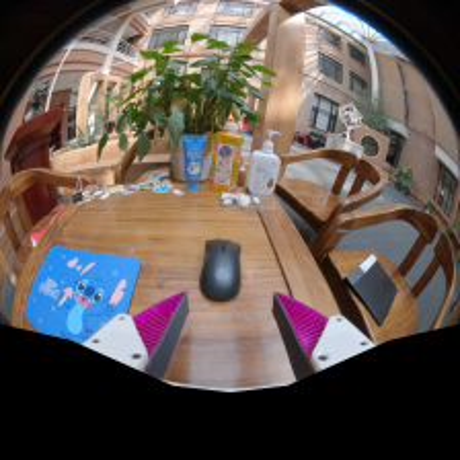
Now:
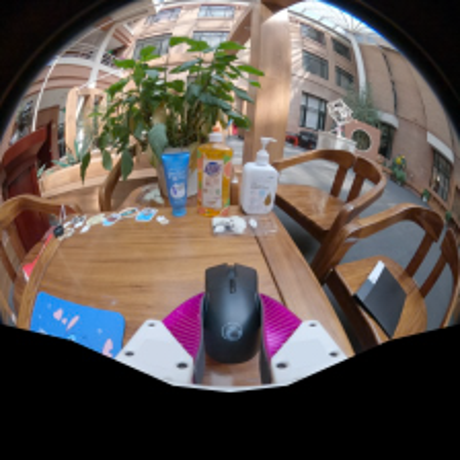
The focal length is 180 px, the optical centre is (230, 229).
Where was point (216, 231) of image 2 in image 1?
[224, 203]
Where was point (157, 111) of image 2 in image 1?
[175, 101]
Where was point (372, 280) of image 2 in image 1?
[363, 269]
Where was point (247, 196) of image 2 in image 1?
[253, 178]
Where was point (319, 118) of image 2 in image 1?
[329, 120]
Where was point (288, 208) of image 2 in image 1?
[290, 200]
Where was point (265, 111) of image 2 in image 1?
[276, 109]
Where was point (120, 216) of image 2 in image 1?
[138, 187]
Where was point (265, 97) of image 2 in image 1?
[277, 96]
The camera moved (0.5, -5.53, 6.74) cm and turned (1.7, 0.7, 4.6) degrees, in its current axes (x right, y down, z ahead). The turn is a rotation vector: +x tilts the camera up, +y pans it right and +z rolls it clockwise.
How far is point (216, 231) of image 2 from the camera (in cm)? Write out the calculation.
Match in image 1: (224, 203)
Lens distortion: small
Without the rotation = (224, 203) rotated by (-1.7, -0.7, -4.6) degrees = (220, 209)
Parallax in y = 209 − 231 = -22 px
Pixels from centre = 209 − 229 = -20 px
Depth = (focal length × move down − pixels from centre × move ahead) ÷ parallax = (180 × (-5.53) − (-20) × 6.74) ÷ (-22) = (-995.4 − (-134.8)) ÷ (-22) = -860.6 ÷ (-22) = 39.1 cm
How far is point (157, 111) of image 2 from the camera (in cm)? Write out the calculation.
Match in image 1: (175, 101)
Lens distortion: too large to triangulate
Depth ≈ 60.9 cm
